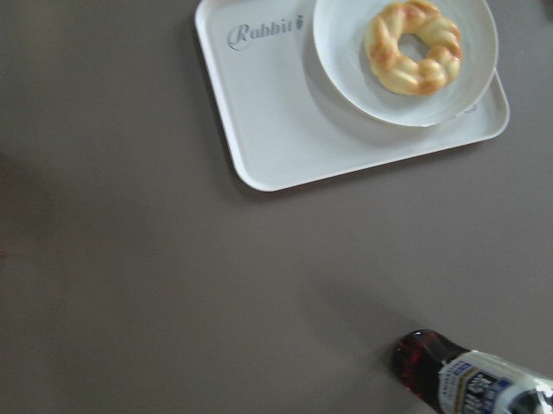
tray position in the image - (286, 129)
